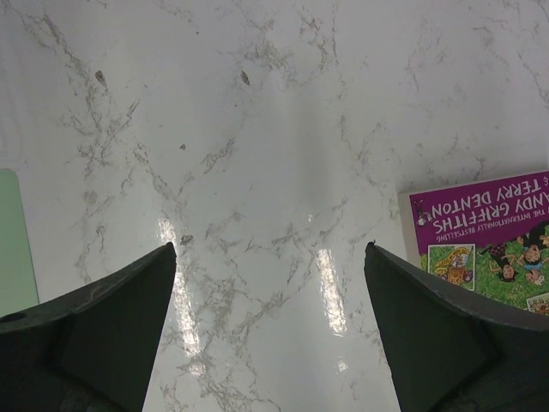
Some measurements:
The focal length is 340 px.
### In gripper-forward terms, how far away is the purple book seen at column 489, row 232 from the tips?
Looking down the gripper's axis, the fingertips are behind the purple book seen at column 489, row 232 by 7.4 centimeters.

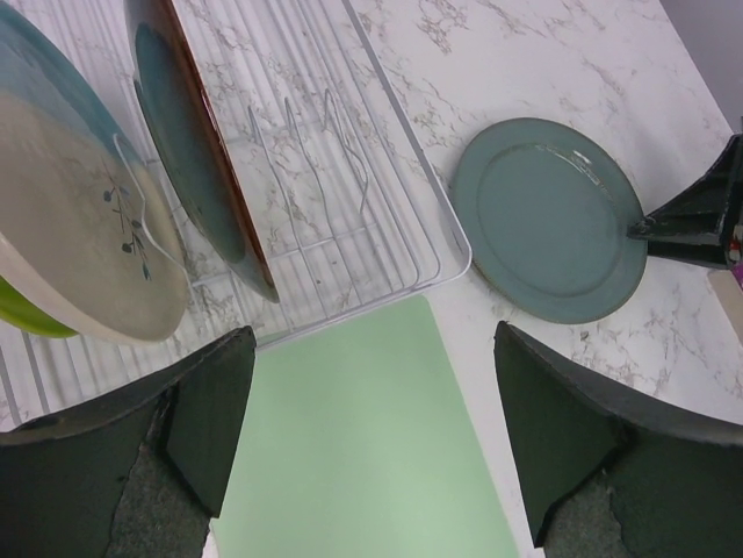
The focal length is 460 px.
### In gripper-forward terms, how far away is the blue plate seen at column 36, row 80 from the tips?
Looking down the gripper's axis, the fingertips are behind the blue plate seen at column 36, row 80 by 17.6 centimeters.

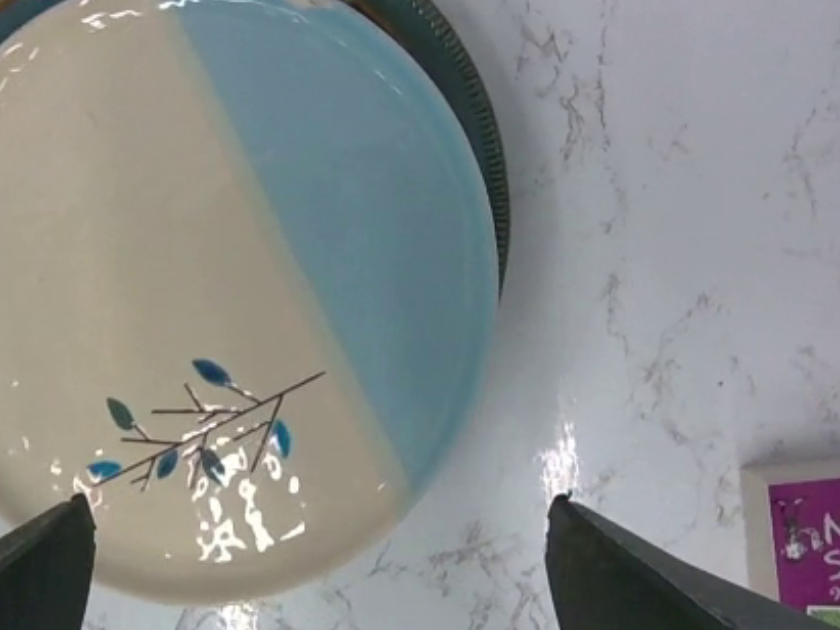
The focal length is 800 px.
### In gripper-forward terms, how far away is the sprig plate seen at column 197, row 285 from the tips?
Looking down the gripper's axis, the fingertips are behind the sprig plate seen at column 197, row 285 by 12.5 centimeters.

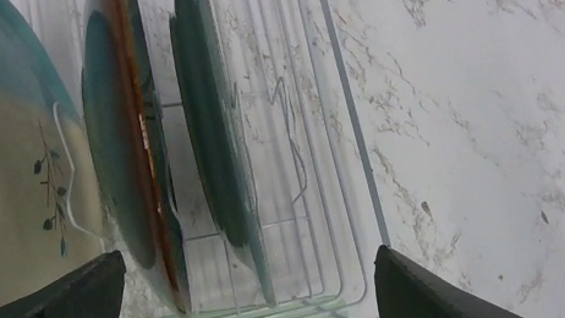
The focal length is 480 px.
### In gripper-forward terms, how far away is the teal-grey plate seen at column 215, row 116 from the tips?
Looking down the gripper's axis, the fingertips are behind the teal-grey plate seen at column 215, row 116 by 6.8 centimeters.

